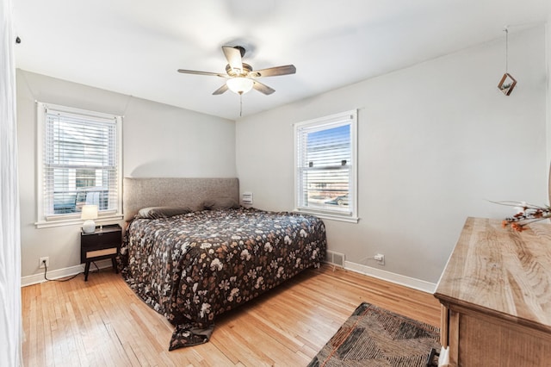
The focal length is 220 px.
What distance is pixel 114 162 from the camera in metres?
3.26

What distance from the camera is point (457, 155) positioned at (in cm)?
231

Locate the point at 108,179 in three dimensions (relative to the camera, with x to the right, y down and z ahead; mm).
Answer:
(-2411, -56, 3217)

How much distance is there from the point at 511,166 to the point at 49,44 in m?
4.47

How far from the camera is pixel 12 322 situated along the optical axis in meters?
0.84

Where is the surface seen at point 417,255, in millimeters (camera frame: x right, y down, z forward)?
(1619, 817, 2539)

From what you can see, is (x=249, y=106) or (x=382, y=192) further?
(x=249, y=106)

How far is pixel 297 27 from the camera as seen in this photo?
75.2 inches

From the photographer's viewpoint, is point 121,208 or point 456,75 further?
point 121,208

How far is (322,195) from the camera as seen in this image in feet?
11.3

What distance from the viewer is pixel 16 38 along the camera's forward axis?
202cm

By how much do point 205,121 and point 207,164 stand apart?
2.69ft

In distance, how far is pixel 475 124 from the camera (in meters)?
2.21

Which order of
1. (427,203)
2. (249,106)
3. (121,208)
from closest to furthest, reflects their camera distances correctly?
(427,203), (121,208), (249,106)

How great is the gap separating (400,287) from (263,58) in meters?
2.99

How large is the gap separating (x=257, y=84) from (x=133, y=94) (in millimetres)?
2111

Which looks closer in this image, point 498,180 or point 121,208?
point 498,180

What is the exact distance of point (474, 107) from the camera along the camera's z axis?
2.21 m

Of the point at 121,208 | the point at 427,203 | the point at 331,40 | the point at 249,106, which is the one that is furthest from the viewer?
the point at 249,106

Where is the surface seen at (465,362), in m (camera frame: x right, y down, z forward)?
(0.52, 0.49, 0.61)

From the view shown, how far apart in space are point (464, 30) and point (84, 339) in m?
4.09

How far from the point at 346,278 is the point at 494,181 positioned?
185 centimetres

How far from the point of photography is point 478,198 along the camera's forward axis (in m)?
2.20
